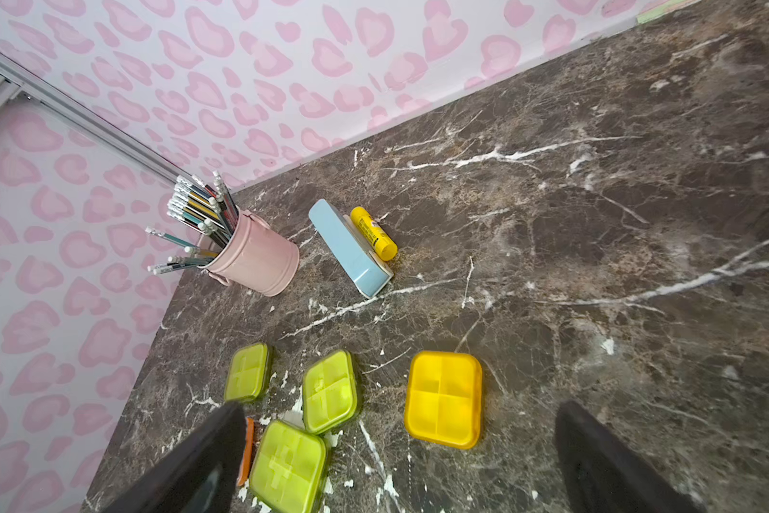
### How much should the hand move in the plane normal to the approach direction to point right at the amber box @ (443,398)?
right: 0.039 m, then down: 0.163 m

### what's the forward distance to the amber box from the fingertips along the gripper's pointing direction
0.134 m

